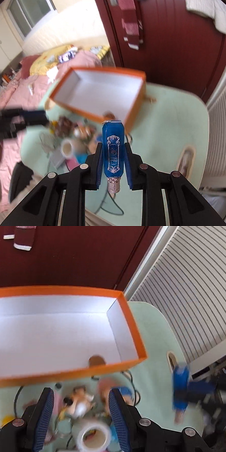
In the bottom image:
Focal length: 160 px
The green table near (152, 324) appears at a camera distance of 38.0 cm.
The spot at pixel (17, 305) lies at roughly 21.0 cm from the camera.
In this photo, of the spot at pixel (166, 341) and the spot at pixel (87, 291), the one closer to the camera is the spot at pixel (87, 291).
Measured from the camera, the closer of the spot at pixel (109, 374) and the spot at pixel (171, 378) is the spot at pixel (109, 374).
